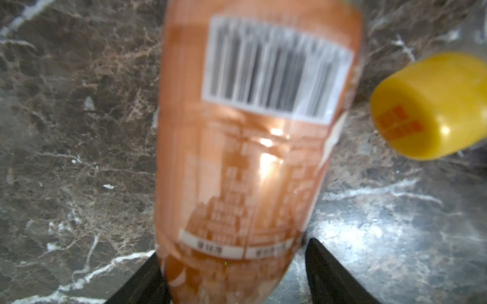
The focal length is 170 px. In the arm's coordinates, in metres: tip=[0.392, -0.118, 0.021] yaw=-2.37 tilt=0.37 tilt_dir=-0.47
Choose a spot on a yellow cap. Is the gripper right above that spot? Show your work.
Yellow cap: at (428, 103)
Where the gripper would land: (242, 236)
Gap right in the picture ≈ 0.058 m
Gap up in the picture ≈ 0.069 m
Picture right, in the arm's axes = (cos(yaw), sin(yaw)) = (cos(-2.37), sin(-2.37)) = (-0.717, -0.697)
Picture up, in the arm's axes = (-sin(yaw), cos(yaw)) = (0.697, -0.717)
Move = gap right × picture right + gap up × picture up = 0.058 × (-0.717, -0.697) + 0.069 × (0.697, -0.717) = (0.007, -0.090) m
Target = tip + move = (0.392, -0.118) + (0.007, -0.090) = (0.399, -0.208) m
Length of the move = √(0.007² + (-0.090)²) = 0.090 m
Lined up (within 0.02 m)? 0.090 ≥ 0.02, so no
